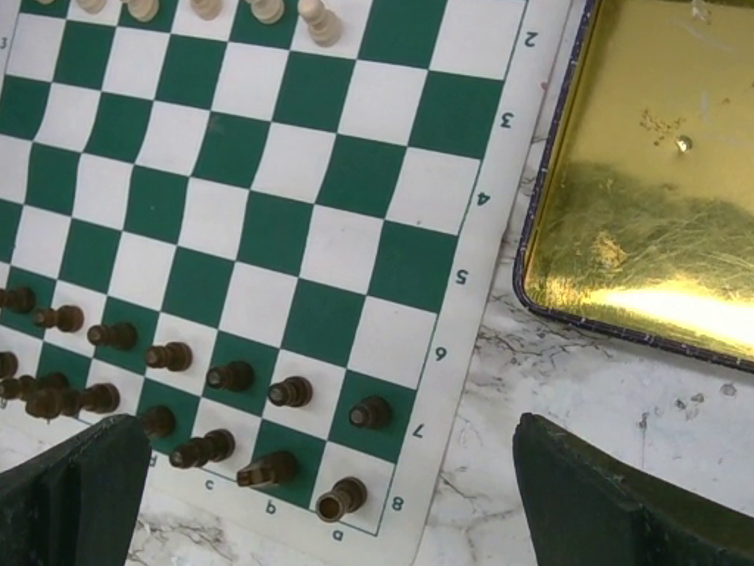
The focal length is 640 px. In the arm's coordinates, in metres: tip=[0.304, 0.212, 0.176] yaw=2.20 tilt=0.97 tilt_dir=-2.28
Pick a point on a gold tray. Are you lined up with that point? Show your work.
Gold tray: pixel (747, 233)
Spot straight below the gripper: (449, 406)
Offset right in the image ≈ 0.124 m
Offset up in the image ≈ 0.069 m
Image right, in the arm's axes = (cos(yaw), sin(yaw)) = (cos(2.20), sin(2.20)) = (-0.589, 0.808)
Image up, in the arm's axes = (-sin(yaw), cos(yaw)) = (-0.808, -0.589)
Move = offset right * image right + offset up * image up = 0.124 * (-0.589, 0.808) + 0.069 * (-0.808, -0.589) = (-0.129, 0.060) m
Goal = tip + move = (0.304, 0.212) + (-0.129, 0.060) = (0.175, 0.272) m
Length of the move = sqrt((-0.129)^2 + 0.060^2) = 0.142 m
Lined up (within 0.02 m)? 0.142 >= 0.02, so no
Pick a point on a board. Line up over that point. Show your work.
Board: pixel (239, 184)
Spot straight below the gripper: (449, 406)
Offset right in the image ≈ -0.106 m
Offset up in the image ≈ 0.114 m
Image right, in the arm's axes = (cos(yaw), sin(yaw)) = (cos(2.20), sin(2.20)) = (-0.589, 0.808)
Image up, in the arm's axes = (-sin(yaw), cos(yaw)) = (-0.808, -0.589)
Move = offset right * image right + offset up * image up = -0.106 * (-0.589, 0.808) + 0.114 * (-0.808, -0.589) = (-0.030, -0.153) m
Goal = tip + move = (0.304, 0.212) + (-0.030, -0.153) = (0.274, 0.059) m
Length of the move = sqrt((-0.030)^2 + (-0.153)^2) = 0.156 m
Lined up before moving (within 0.02 m)? 0.156 >= 0.02, so no
